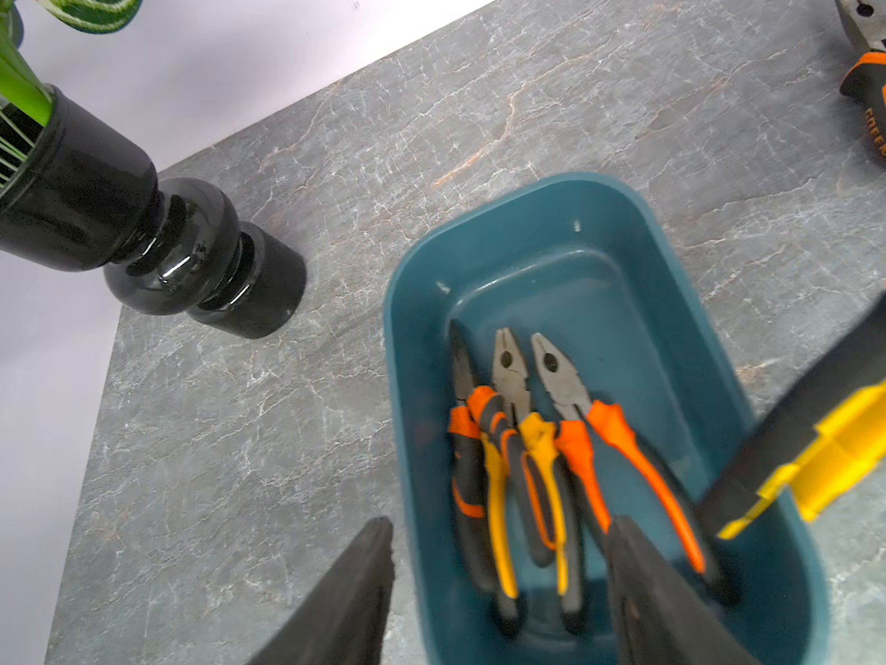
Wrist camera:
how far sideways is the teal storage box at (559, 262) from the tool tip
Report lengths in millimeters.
Right by 50mm

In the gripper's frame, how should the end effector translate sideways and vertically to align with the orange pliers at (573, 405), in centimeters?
Right by 5.0cm, down by 5.7cm

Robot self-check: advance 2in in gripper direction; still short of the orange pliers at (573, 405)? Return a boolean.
True

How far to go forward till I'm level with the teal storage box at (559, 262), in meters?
~0.204m

